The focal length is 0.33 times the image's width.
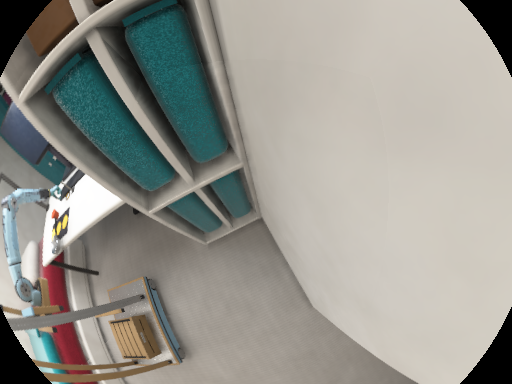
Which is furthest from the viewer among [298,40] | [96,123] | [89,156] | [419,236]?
[89,156]

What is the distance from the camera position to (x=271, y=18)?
0.110 metres

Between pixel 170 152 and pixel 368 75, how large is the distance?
0.526 m

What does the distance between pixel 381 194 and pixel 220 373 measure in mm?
1580

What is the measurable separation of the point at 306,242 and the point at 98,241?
2285 millimetres

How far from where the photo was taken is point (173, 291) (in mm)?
1090

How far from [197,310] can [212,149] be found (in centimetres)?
117.5

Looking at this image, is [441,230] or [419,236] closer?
[441,230]

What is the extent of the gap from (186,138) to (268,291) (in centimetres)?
108.2

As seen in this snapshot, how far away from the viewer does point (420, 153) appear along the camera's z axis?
67mm

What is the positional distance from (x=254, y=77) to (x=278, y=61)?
0.091 metres

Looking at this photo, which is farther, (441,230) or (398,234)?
(398,234)

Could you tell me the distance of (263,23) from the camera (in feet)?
0.409

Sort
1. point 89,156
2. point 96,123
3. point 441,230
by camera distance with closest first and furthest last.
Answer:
point 441,230 → point 96,123 → point 89,156

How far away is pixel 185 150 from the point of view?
0.734 metres

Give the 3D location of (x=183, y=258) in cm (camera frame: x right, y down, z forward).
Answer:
(-59.0, 54.1, 121.5)

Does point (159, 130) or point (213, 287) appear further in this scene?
point (213, 287)

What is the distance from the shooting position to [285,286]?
105.3 cm

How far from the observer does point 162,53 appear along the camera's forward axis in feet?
0.830

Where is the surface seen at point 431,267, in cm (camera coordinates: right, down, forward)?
(14.4, 6.2, 7.4)

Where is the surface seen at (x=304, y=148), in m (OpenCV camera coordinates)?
(0.065, -0.058, 0.214)

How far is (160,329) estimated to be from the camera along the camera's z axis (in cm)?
80.1

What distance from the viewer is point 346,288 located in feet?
0.893
